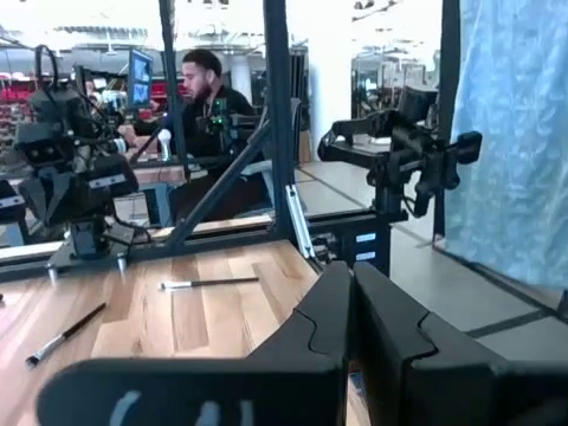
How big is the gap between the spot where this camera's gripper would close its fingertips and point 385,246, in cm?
77.2

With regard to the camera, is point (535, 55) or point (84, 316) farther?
point (535, 55)

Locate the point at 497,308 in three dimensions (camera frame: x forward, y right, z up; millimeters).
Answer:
(2021, 1193, -533)

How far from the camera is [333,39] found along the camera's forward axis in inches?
180.34

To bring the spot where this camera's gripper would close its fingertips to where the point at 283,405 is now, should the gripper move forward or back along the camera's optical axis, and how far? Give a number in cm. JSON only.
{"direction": "back", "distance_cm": 7.3}

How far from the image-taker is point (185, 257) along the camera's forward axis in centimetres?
73.4

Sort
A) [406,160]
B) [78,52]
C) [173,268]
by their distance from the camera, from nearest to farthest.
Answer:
[173,268], [406,160], [78,52]

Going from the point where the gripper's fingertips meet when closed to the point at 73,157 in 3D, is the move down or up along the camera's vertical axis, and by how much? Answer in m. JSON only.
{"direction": "up", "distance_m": 0.096}

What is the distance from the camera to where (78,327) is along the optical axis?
526 mm

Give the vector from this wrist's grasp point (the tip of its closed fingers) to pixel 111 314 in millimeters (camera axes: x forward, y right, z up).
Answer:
(450, -260, -122)

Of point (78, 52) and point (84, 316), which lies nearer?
point (84, 316)

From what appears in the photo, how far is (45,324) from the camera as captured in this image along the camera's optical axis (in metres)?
0.540

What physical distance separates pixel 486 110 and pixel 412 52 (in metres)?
2.545

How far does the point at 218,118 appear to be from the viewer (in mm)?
1934

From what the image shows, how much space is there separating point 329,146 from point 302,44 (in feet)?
13.086

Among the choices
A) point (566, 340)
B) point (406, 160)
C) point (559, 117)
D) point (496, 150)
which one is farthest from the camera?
point (496, 150)

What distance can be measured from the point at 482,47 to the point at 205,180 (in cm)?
179.1

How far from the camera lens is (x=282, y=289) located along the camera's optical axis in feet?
1.927

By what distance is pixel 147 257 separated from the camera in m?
0.733

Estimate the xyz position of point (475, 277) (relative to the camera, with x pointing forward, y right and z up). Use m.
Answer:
(2.397, 1.255, -0.424)

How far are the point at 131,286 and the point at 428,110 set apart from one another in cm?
64.2

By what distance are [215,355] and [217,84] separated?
1768mm

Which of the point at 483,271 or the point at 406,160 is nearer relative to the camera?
the point at 406,160

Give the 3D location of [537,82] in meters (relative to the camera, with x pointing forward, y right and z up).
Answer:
(1.907, 1.350, 0.698)

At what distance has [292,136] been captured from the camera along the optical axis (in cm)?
74.4

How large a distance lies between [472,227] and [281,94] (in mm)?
2255

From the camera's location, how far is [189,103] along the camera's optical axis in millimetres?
1956
